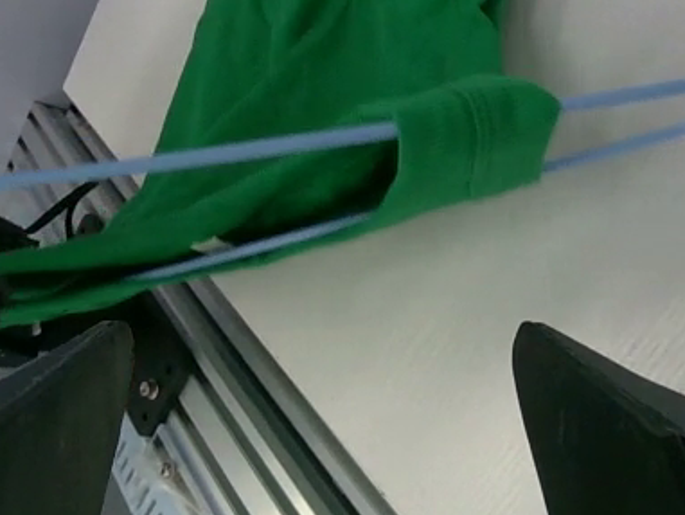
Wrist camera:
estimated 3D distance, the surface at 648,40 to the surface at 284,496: 11.3 inches.
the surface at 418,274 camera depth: 13.5 inches.
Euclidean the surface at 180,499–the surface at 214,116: 9.5 inches.
